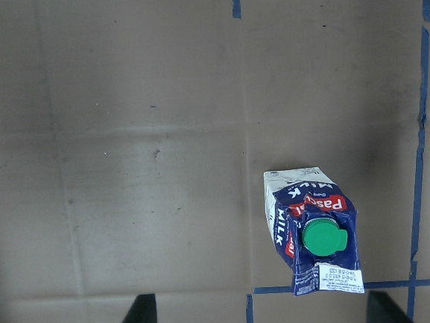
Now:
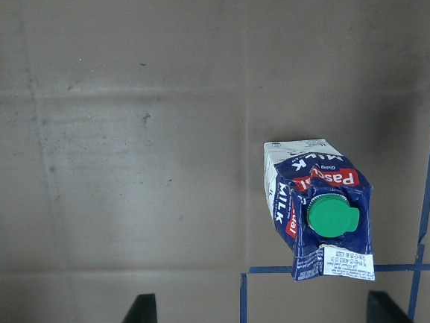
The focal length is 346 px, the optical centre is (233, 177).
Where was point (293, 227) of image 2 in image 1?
[292, 248]
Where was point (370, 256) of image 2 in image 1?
[359, 271]
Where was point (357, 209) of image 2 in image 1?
[345, 231]
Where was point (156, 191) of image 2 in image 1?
[166, 219]
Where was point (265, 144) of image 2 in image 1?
[265, 173]
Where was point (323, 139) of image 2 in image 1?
[317, 168]
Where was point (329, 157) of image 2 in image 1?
[320, 185]
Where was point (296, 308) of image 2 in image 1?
out of view
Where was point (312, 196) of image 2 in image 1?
[306, 220]
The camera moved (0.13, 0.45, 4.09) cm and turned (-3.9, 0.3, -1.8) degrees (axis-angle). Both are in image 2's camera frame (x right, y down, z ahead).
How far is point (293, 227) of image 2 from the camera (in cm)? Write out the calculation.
Match in image 1: (292, 248)
Lens distortion: small
With the camera's turn undone = (292, 248) rotated by (3.9, -0.3, 1.8) degrees = (288, 225)
Parallax in x = 288 - 293 = -5 px, too small to triangulate
Depth by eye: about 26.2 cm
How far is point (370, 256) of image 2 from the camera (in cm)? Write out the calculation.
Match in image 1: (359, 271)
Lens distortion: small
With the camera's turn undone = (359, 271) rotated by (3.9, -0.3, 1.8) degrees = (352, 250)
Parallax in x = 352 - 370 = -18 px
Pixels from centre = 352 - 233 = 119 px
Depth = (focal length * move right - pixels from centre * move ahead) / parallax = (346 * 0.13 - 119 * 4.09) / (-18) = (44.98 - 486.71) / (-18) = -441.73 / (-18) = 24.5 cm
